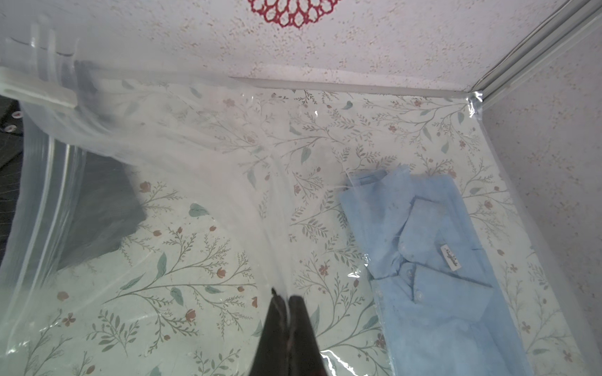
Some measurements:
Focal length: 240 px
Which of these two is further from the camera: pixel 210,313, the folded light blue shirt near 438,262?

I'd go with the folded light blue shirt near 438,262.

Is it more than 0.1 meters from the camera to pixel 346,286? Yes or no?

yes

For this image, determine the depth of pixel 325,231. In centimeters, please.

The depth is 35.5 centimeters.

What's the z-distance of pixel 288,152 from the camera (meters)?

It's roughly 0.387 meters from the lens.

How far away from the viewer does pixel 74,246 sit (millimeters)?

I'd say 278 millimeters.

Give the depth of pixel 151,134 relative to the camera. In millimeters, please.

Close to 346 millimeters.

